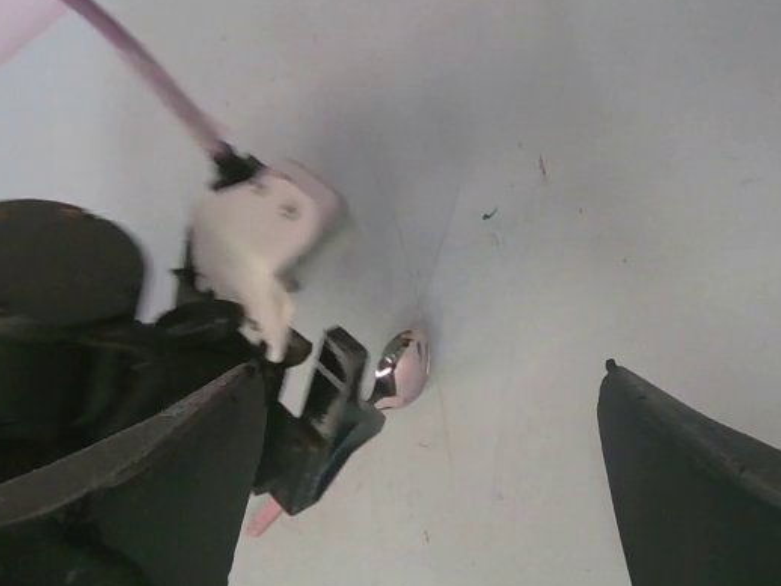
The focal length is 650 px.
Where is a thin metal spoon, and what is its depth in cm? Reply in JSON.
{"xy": [401, 371], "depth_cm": 43.4}
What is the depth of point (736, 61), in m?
0.378
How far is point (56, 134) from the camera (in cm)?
71.4
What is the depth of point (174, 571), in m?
0.098
